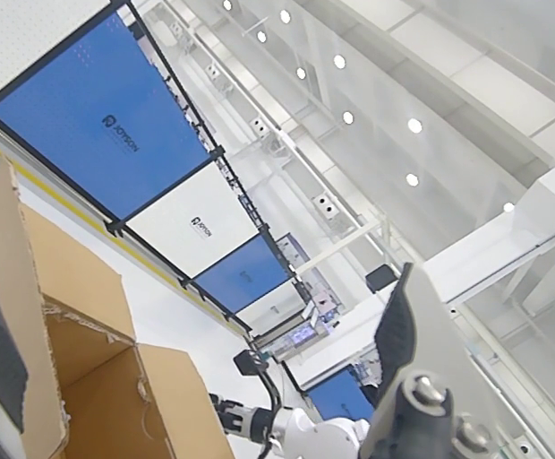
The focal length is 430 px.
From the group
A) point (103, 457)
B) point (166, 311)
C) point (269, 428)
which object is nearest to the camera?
point (103, 457)

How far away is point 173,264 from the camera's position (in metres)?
4.399

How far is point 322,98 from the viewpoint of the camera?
9.902 metres

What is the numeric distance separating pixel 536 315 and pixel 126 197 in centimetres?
942.2

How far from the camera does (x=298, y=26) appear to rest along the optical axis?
31.714ft

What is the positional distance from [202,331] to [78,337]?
13.614 feet

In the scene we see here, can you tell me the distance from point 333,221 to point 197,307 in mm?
4670

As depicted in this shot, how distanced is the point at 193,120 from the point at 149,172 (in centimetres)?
54.4

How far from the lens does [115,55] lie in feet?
8.064

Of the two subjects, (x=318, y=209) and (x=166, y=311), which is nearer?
(x=166, y=311)

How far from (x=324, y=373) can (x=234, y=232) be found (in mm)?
4147

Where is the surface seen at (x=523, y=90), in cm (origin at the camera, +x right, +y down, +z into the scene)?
(412.7, -236.5, 815.9)

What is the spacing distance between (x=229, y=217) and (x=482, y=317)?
7.496 meters

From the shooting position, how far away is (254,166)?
8.863 meters

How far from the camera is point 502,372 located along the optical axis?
942.4 cm

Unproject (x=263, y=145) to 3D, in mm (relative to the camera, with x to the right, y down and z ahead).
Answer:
(-286, -1685, 8835)

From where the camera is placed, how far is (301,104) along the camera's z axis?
32.462 ft

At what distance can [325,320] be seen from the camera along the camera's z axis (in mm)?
7835

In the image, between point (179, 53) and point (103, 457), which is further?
point (179, 53)

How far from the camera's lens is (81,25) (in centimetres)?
222.0

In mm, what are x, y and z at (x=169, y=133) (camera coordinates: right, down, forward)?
(-792, -722, 3130)

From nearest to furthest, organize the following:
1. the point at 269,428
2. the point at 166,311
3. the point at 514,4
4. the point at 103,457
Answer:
the point at 103,457 < the point at 269,428 < the point at 166,311 < the point at 514,4
